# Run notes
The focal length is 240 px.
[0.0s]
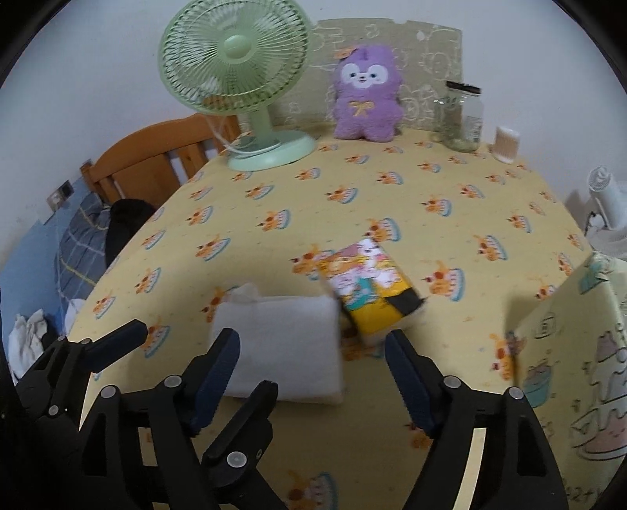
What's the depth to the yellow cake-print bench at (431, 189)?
275 mm
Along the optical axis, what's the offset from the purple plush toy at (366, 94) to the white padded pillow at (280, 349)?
-206 mm
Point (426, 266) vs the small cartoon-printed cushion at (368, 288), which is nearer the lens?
the small cartoon-printed cushion at (368, 288)
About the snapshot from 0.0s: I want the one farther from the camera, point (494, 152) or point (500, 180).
point (494, 152)
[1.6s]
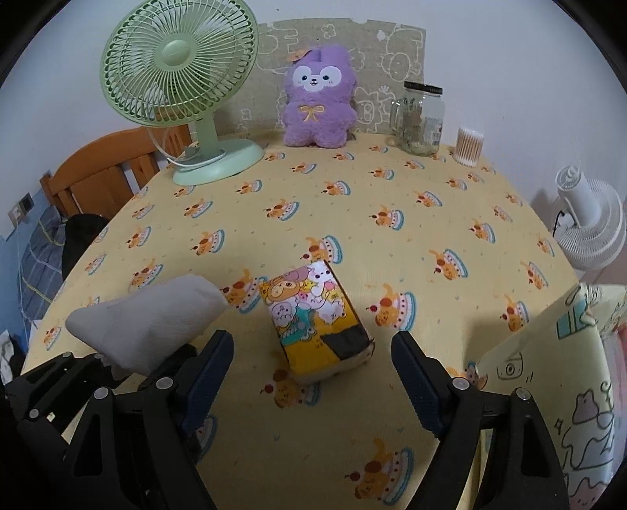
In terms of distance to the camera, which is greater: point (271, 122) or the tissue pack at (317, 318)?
point (271, 122)
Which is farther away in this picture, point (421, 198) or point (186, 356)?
point (421, 198)
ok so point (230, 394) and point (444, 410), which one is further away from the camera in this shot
point (230, 394)
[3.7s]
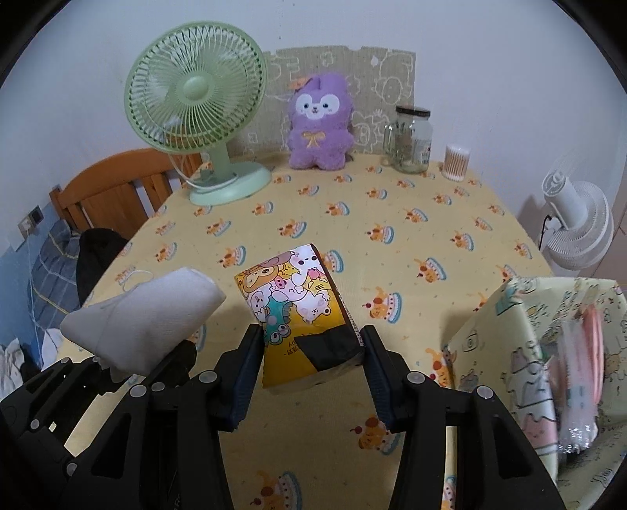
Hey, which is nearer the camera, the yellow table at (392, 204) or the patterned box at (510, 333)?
the patterned box
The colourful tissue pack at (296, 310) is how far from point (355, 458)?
119 mm
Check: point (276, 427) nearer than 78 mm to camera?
no
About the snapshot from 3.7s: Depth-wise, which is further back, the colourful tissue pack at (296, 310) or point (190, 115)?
point (190, 115)
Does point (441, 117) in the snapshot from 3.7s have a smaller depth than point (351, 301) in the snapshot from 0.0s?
no
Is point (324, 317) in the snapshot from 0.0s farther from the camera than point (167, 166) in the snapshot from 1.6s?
no
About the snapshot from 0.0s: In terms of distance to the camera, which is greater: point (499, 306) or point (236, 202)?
point (236, 202)
